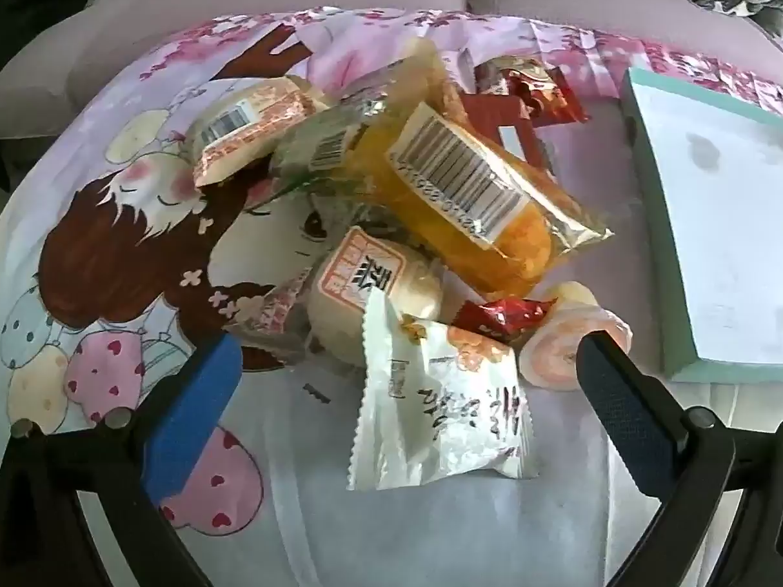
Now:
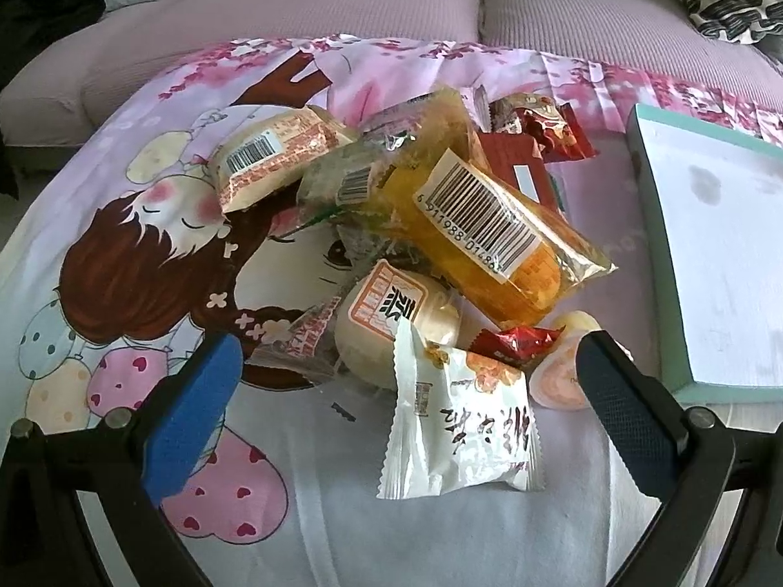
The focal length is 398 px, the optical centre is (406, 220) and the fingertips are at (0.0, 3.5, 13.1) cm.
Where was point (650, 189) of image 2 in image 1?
[646, 155]
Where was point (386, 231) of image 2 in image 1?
[360, 196]
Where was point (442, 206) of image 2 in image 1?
[416, 163]
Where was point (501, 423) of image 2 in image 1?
[487, 405]
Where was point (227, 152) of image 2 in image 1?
[202, 125]
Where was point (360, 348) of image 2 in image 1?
[334, 324]
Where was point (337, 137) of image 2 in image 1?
[314, 104]
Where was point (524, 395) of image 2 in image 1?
[513, 374]
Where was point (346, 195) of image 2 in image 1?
[319, 161]
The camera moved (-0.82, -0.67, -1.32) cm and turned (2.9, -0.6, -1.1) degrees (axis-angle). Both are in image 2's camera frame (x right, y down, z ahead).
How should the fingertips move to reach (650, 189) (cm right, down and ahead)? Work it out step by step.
Match in image 1: (646, 155)
Lens distortion: too large to triangulate
Estimated depth ≈ 22.4 cm
Right of the camera ≈ 16.0 cm
Down from the camera ≈ -2.1 cm
From the fingertips = (right, down, depth) − fingertips = (16.0, -2.1, 22.4) − (0.0, 3.5, 13.1) = (16.0, -5.6, 9.3) cm
Between the fingers? no
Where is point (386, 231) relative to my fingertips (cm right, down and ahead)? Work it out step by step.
Match in image 1: (360, 196)
Lens distortion: small
Without the rotation = (360, 196) rotated by (-2.9, 0.6, 1.1) degrees = (365, 215)
Disparity in x = 365 − 386 = -21 px
Pixels from centre = 365 − 406 = -41 px
Depth = (focal length × move right − pixels from centre × move ahead) ÷ disparity = (398 × (-0.82) − (-41) × (-1.32)) ÷ (-21) = (-326.36 − 54.12) ÷ (-21) = -380.48 ÷ (-21) = 18.1 cm
Right of the camera = (x − centre x) × depth ÷ focal length = (386 − 406) × 18.1 ÷ 398 = -0.9 cm
Down from the camera = (y − centre y) × depth ÷ focal length = (231 − 220) × 18.1 ÷ 398 = 0.5 cm
From the fingertips = (right, down, depth) − fingertips = (-0.9, 0.5, 18.1) − (0.0, 3.5, 13.1) = (-0.9, -3.0, 5.0) cm
Between the fingers? no
